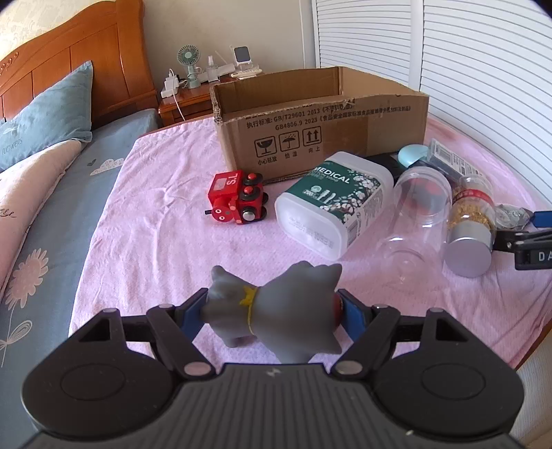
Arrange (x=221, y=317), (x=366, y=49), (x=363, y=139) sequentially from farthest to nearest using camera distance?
(x=366, y=49)
(x=363, y=139)
(x=221, y=317)

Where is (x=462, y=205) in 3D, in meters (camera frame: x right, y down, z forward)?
(0.151, -0.021, 0.164)

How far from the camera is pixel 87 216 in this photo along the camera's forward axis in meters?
0.422

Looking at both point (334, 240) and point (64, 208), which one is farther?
point (64, 208)

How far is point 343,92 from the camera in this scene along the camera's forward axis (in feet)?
1.452

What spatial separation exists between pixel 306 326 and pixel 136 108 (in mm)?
1158

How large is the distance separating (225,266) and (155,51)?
4.104 feet

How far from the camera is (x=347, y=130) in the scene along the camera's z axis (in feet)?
0.809

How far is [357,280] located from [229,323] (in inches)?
3.81

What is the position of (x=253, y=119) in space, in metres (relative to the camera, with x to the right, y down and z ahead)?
(-0.018, -0.100, 0.215)

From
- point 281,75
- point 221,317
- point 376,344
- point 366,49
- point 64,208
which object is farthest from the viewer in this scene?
point 366,49

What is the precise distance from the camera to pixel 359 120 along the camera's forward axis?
9.48 inches

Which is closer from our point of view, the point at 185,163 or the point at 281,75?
the point at 185,163

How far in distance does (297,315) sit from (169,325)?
0.058 m

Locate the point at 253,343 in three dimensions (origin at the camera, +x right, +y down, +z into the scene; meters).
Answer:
(-0.012, 0.070, 0.151)

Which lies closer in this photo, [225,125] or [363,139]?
[225,125]

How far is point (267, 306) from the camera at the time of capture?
11.8cm

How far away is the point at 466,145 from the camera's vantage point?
0.299 metres

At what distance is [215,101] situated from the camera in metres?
0.298

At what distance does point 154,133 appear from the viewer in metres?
0.438

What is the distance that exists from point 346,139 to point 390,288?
0.536 feet

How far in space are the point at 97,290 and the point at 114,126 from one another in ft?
2.978

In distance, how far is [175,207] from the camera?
25.7 centimetres
